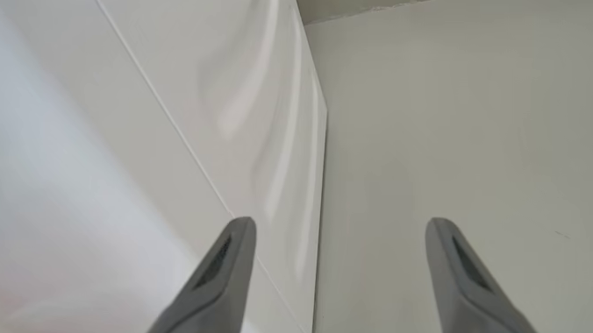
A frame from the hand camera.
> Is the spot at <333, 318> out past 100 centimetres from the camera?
nope
